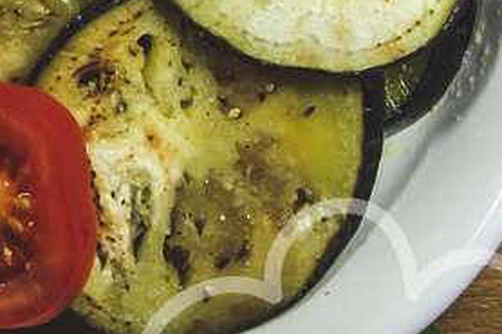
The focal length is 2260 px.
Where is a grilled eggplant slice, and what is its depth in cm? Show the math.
Position in the image: (206, 168)
Edges: (109, 9), (286, 302)
Apparent size = √((286 - 109)² + (302 - 9)²) = 342 px
Physical size ≈ 7.1 cm
Distance = focal length × physical size / apparent size = 2260 × 7.1 / 342 = 46.9 cm
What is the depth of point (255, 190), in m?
0.472
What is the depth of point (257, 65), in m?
0.474
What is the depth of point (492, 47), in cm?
47.7
